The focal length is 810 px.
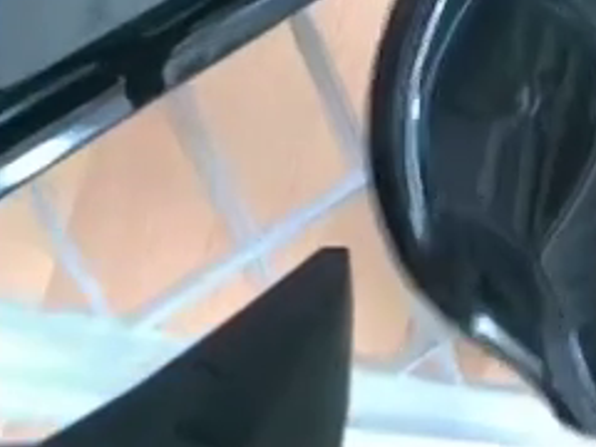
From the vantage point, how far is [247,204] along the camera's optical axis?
273 millimetres

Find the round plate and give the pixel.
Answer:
[572, 95]

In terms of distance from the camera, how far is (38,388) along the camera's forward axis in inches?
4.37

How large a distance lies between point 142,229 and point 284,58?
0.238ft

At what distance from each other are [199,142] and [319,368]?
0.18 metres

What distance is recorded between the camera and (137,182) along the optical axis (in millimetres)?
255

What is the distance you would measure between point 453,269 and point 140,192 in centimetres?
16.1

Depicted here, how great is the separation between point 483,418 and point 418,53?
0.08 meters

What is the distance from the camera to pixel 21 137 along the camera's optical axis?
106mm

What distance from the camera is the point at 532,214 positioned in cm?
11.7

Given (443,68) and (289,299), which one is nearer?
(289,299)

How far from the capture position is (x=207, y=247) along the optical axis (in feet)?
0.88

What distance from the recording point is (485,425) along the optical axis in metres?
0.15

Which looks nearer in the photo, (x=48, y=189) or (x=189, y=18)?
(x=189, y=18)

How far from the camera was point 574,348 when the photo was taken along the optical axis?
118mm

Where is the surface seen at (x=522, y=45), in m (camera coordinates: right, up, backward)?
(0.034, 0.027, -0.117)

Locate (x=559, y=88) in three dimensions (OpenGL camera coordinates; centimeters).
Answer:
(4.1, 2.1, -12.0)

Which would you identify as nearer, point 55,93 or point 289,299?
point 289,299
